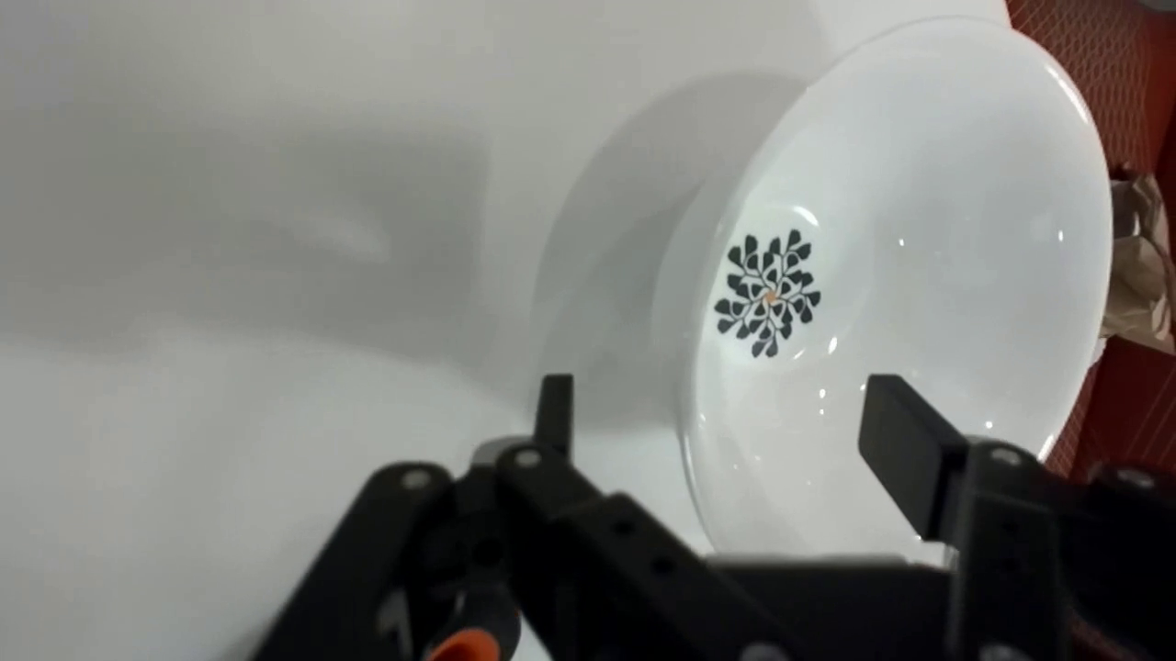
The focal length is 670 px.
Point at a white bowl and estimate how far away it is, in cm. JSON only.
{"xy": [904, 232], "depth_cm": 22.4}
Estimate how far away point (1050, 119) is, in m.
0.173
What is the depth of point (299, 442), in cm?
16.5
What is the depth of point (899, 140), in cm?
18.7
